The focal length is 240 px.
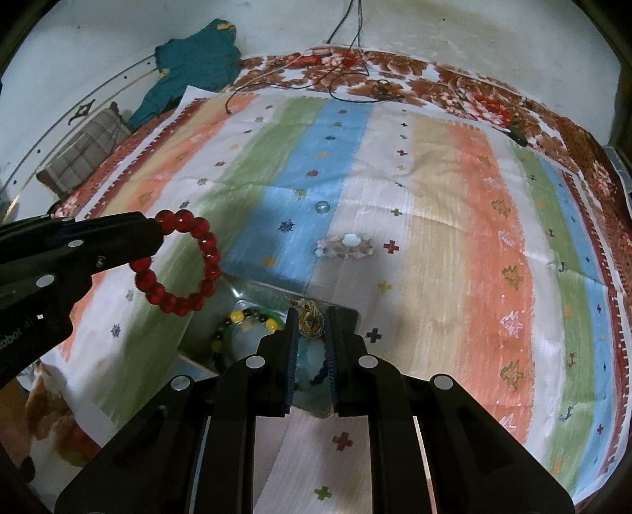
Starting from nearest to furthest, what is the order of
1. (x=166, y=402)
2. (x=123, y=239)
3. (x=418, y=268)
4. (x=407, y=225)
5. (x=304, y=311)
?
1. (x=166, y=402)
2. (x=123, y=239)
3. (x=304, y=311)
4. (x=418, y=268)
5. (x=407, y=225)

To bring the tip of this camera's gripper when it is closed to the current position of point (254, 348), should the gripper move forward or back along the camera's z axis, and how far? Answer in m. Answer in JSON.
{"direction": "forward", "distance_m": 0.107}

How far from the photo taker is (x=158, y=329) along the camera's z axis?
0.247m

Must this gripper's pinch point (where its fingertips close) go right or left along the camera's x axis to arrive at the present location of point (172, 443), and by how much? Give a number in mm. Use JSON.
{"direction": "left", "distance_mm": 37}

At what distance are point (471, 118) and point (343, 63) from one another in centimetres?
48.4

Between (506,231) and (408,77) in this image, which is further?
(408,77)

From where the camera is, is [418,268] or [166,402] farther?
[418,268]

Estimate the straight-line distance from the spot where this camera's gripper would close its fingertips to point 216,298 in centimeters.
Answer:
14.0

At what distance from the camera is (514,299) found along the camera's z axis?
0.793ft

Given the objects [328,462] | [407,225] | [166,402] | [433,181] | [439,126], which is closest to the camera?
[166,402]

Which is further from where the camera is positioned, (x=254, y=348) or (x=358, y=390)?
(x=254, y=348)

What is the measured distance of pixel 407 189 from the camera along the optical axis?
0.344 m

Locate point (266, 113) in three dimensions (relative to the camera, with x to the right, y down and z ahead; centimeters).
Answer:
(-12.3, -35.9, 51.7)

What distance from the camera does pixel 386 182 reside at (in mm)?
353

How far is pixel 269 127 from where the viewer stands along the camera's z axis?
47.5 centimetres

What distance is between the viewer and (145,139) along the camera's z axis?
54.8cm

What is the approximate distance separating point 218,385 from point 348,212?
11.53 inches

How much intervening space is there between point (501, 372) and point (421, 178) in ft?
1.024

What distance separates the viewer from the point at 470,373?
0.670 ft

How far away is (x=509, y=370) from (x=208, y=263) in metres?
0.328

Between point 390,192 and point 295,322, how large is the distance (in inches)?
11.44

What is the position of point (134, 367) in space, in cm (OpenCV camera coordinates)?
(-22.6, 13.6, 21.8)

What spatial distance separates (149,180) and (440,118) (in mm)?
710

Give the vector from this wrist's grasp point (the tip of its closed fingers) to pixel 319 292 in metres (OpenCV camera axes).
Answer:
(0.004, 0.002, 0.144)

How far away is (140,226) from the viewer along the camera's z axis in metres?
0.088

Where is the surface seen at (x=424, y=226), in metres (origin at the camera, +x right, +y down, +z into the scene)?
(0.149, -0.044, 0.307)

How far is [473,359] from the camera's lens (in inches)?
8.35
